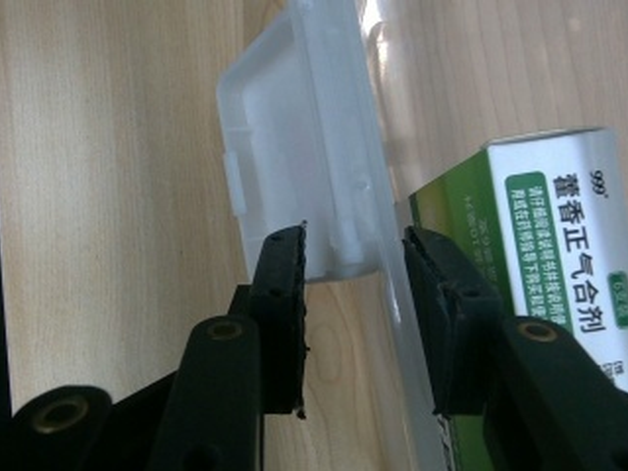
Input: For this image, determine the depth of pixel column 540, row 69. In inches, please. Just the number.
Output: 7.6
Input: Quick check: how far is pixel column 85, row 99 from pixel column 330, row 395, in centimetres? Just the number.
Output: 16.6
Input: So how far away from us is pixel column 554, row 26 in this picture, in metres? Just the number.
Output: 0.195
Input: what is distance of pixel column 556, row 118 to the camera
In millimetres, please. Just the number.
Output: 191
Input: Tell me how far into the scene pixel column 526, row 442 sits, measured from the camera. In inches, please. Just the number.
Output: 2.4
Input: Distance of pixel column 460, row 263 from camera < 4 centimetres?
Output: no
